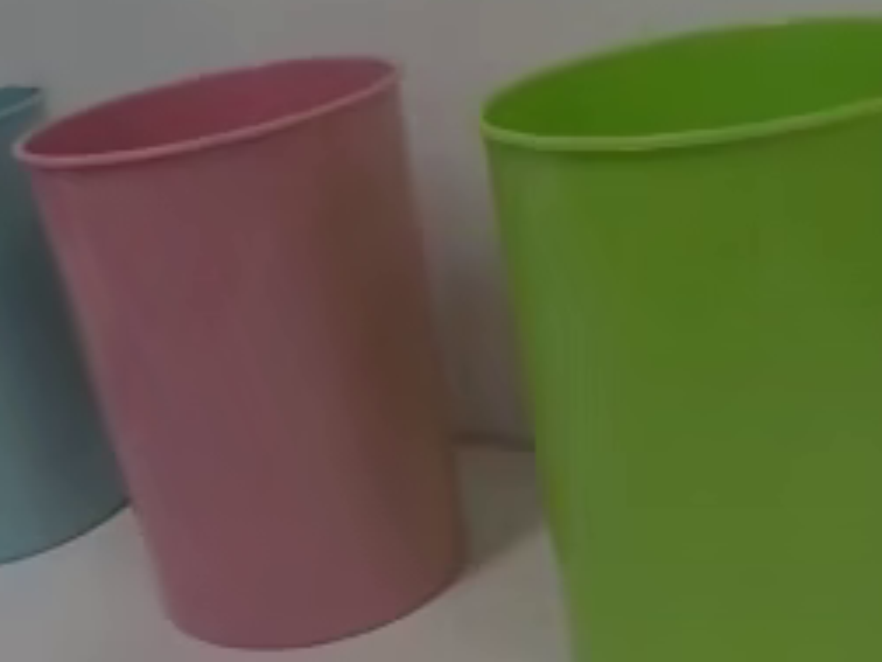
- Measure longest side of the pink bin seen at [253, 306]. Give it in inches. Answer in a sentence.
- The estimate for the length of the pink bin seen at [253, 306] is 10 in.
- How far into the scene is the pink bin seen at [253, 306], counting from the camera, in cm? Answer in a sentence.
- The distance between the lens and the pink bin seen at [253, 306] is 51 cm.
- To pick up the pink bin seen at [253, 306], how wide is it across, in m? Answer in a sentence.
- To fit around the pink bin seen at [253, 306], the fingers should spread 0.14 m.
